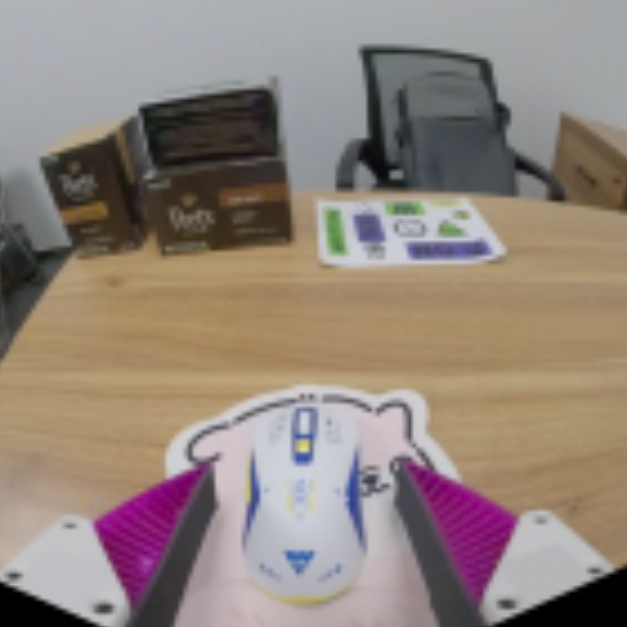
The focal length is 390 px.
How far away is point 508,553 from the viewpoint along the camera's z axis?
7.8cm

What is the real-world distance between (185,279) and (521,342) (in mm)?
322

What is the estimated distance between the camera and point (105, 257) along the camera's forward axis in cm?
43.2

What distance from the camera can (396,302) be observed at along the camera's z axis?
0.342 metres

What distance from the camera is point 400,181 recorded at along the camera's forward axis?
1.134 meters

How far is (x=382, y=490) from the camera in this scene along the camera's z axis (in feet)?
0.702

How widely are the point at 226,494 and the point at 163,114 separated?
331mm

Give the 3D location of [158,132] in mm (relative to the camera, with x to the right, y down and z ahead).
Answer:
(-148, -177, 331)

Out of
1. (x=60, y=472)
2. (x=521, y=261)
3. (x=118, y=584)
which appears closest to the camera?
(x=118, y=584)

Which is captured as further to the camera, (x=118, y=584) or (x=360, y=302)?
(x=360, y=302)

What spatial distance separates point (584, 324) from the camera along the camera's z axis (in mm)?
305

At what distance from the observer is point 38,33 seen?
1.016 m

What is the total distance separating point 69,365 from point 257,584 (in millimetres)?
255

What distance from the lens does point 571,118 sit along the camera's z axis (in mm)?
960

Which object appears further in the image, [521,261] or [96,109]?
[96,109]

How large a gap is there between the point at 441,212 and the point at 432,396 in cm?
26.9

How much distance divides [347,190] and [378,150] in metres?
0.295

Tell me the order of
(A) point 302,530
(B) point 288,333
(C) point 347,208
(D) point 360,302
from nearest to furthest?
(A) point 302,530, (B) point 288,333, (D) point 360,302, (C) point 347,208

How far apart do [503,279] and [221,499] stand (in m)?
0.318

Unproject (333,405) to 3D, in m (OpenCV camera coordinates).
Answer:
(0.014, 0.063, 0.263)

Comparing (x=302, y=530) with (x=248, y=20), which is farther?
(x=248, y=20)

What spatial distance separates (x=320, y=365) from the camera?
11.60 inches

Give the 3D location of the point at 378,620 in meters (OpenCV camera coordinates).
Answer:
(0.035, 0.156, 0.151)
